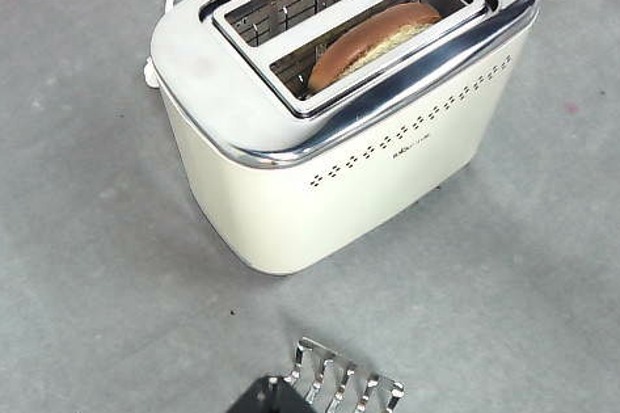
longest extent of the bread located at <387, 29> (metres): 0.093
